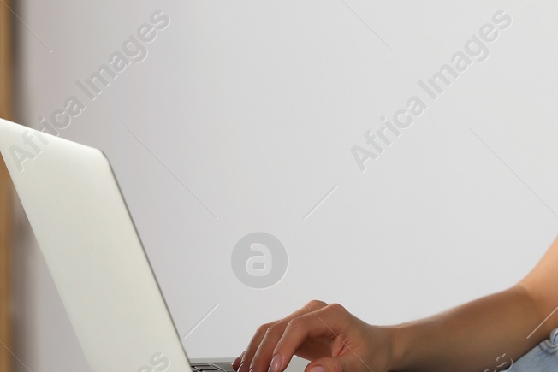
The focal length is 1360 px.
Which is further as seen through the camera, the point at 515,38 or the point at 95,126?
the point at 95,126

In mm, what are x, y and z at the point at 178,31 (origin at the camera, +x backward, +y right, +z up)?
(-3029, -221, 342)

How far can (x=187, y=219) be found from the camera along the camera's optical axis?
3.04 metres

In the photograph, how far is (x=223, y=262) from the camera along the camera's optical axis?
2.97 meters

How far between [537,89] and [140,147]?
1099 millimetres

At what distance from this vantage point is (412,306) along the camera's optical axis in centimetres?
260

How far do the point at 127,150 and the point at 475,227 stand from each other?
3.28 ft

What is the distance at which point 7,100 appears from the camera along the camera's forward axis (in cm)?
342

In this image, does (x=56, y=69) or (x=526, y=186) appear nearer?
(x=526, y=186)

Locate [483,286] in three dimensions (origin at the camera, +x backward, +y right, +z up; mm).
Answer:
(-2466, 371, -184)

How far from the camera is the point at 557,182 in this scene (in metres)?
2.34

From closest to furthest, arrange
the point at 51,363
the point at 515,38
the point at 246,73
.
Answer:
the point at 515,38
the point at 246,73
the point at 51,363

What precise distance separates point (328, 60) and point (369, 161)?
0.23 metres

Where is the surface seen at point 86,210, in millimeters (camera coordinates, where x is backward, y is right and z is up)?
(-1126, -154, -19)

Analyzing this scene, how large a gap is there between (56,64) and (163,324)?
2346 mm

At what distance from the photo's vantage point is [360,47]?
2.65 metres

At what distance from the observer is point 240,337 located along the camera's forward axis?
2933 mm

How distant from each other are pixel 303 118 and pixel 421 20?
37cm

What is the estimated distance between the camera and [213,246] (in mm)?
2988

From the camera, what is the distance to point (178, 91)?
304 centimetres

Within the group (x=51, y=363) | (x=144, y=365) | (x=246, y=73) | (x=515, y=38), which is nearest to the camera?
(x=144, y=365)

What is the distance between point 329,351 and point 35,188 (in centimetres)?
37
